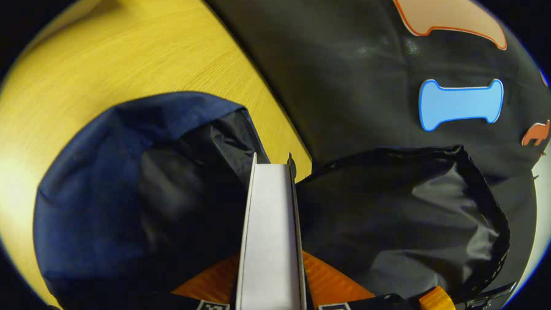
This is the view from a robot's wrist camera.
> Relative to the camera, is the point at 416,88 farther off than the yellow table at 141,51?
Yes.
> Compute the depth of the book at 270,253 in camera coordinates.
102 millimetres.
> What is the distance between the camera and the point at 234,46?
297 millimetres.
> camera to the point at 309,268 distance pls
99 millimetres.
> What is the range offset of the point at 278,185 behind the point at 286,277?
71 millimetres.
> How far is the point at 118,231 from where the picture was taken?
95 millimetres.
